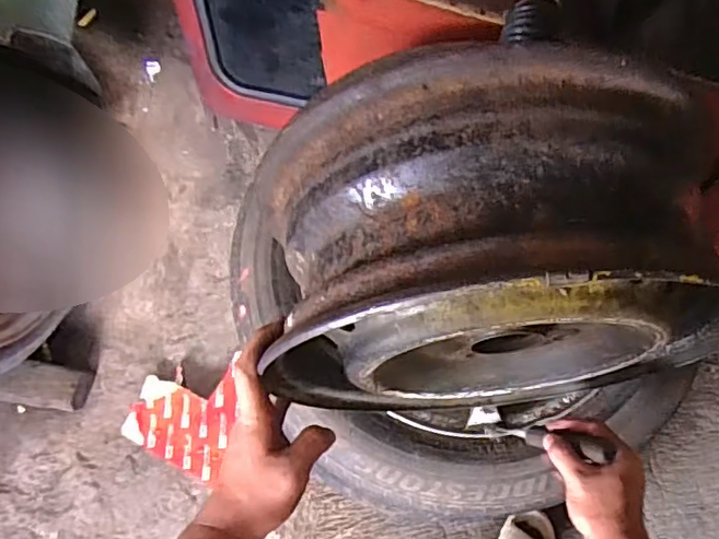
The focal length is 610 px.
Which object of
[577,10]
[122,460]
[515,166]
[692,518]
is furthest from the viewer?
[122,460]

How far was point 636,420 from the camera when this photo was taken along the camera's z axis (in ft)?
2.060

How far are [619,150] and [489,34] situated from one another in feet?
1.635

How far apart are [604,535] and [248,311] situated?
0.446 metres

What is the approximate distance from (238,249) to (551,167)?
1.503ft

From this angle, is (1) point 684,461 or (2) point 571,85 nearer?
(2) point 571,85

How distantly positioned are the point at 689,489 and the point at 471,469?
82.7 centimetres

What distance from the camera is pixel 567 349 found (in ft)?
1.744

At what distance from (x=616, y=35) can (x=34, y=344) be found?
1287 mm

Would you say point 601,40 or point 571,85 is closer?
point 571,85

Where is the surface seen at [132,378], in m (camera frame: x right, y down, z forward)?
(-0.486, 0.248, 1.457)

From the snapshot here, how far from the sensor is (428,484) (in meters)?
0.642

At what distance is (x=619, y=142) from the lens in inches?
14.23

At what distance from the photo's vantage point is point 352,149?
40.4 centimetres

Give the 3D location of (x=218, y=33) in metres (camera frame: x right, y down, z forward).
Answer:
(-0.270, -0.476, 1.333)

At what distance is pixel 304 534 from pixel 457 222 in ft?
3.376

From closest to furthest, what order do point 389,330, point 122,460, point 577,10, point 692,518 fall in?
point 389,330 → point 577,10 → point 692,518 → point 122,460

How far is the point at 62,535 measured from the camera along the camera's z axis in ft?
4.486

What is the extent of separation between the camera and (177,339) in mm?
1471

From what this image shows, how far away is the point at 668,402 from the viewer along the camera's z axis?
2.036 ft

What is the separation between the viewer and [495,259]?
1.103 feet

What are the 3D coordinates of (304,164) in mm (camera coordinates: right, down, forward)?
(-34, -72, 441)

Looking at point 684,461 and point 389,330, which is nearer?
point 389,330
